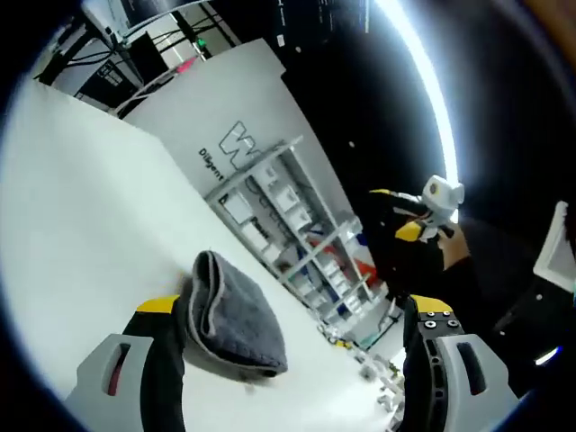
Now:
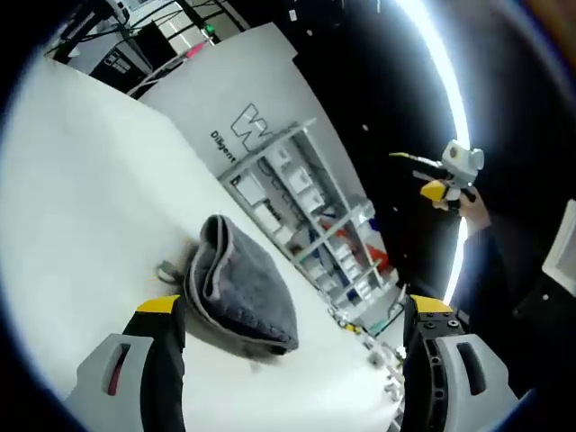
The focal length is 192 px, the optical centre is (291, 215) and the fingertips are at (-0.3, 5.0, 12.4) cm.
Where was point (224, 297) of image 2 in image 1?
[220, 333]
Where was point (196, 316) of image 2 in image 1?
[195, 347]
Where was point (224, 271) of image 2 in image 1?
[218, 308]
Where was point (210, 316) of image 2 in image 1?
[208, 350]
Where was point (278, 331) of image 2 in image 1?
[268, 358]
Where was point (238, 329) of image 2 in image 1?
[234, 359]
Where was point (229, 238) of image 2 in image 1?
[220, 278]
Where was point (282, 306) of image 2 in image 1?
[271, 335]
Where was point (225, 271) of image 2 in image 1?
[218, 309]
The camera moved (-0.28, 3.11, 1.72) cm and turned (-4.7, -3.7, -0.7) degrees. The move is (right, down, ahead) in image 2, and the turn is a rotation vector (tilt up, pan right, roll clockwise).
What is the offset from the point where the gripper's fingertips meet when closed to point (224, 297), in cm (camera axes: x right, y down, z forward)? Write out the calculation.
Same point in image 1: (220, 333)
Lens distortion: too large to triangulate
Depth by eye ~ 15.4 cm
Right of the camera ~ -6.0 cm
Down from the camera ~ 7.4 cm
From the fingertips = (right, down, depth) - fingertips = (-6.0, 7.4, 15.4) - (-0.3, 5.0, 12.4) = (-5.7, 2.4, 3.0) cm
If I closed now, would that point be between the fingertips? no
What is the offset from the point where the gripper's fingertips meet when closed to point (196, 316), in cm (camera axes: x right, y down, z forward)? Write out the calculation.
Same point in image 1: (195, 347)
Lens distortion: too large to triangulate
Depth by eye ~ 15.5 cm
Right of the camera ~ -9.4 cm
Down from the camera ~ 10.1 cm
From the fingertips = (right, down, depth) - fingertips = (-9.4, 10.1, 15.5) - (-0.3, 5.0, 12.4) = (-9.1, 5.1, 3.1) cm
If I closed now, would that point be between the fingertips? no
